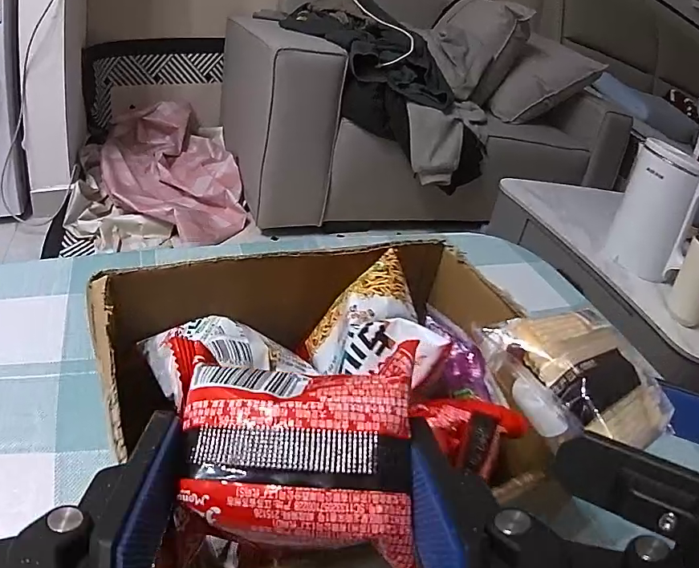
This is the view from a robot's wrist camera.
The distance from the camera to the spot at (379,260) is 33.3 cm.
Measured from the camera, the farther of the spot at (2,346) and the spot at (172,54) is the spot at (172,54).
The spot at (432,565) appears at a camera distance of 8.2 cm.
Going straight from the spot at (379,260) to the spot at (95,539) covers 28.0 cm.
